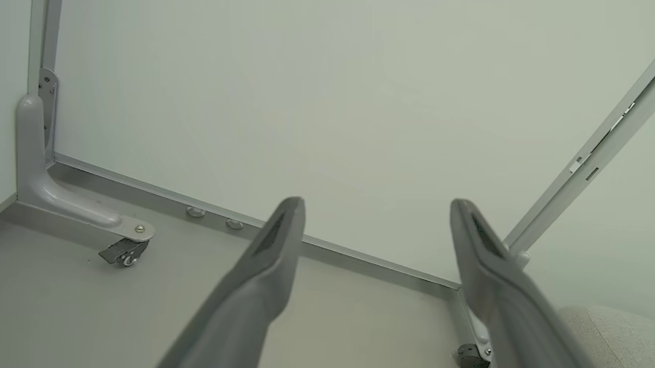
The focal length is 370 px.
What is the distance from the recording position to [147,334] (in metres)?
0.572

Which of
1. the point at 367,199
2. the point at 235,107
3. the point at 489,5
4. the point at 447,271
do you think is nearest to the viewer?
the point at 489,5

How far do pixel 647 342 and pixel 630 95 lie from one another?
437 mm

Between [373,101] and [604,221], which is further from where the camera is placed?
[604,221]

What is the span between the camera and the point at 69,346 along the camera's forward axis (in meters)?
0.519

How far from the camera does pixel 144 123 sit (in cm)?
65.8

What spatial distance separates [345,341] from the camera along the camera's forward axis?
2.300 ft

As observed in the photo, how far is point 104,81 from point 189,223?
31.3 centimetres

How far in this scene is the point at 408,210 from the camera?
29.79 inches

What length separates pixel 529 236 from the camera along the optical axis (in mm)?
789

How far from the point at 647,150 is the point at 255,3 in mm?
790

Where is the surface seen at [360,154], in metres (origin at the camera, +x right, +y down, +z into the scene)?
(0.064, -0.056, 0.688)

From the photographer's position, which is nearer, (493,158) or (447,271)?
(493,158)

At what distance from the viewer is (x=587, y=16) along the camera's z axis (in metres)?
0.549

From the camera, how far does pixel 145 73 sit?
2.004ft

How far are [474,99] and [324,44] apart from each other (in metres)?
0.277

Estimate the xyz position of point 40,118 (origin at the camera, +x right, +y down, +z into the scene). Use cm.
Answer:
(-39.7, -9.1, 53.6)

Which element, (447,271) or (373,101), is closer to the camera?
(373,101)

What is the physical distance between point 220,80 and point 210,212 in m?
0.278

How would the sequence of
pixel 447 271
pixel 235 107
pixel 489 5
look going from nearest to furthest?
pixel 489 5, pixel 235 107, pixel 447 271

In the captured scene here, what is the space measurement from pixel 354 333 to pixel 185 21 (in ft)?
2.063

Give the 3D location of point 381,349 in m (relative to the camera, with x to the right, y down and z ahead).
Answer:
(0.109, 0.334, 0.718)

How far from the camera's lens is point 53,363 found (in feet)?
1.618
